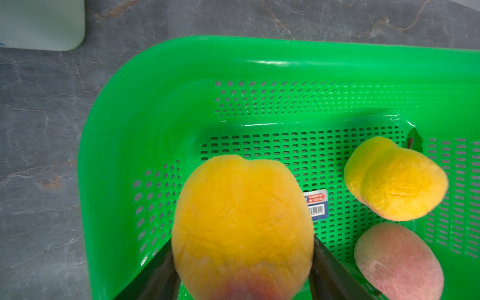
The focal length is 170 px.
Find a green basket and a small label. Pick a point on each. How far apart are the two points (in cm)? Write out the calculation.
Green basket: pixel (287, 101), depth ≈ 14.5 cm
Small label: pixel (317, 197), depth ≈ 20.6 cm
Offset across the image ≈ 10.8 cm
Depth offset = 20.6 - 14.5 = 6.1 cm
Total distance = √(offset across the image² + depth offset²) = √(10.8² + 6.1²) = 12.4 cm
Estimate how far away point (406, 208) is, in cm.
14.5
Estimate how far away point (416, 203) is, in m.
0.141
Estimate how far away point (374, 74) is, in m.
0.112
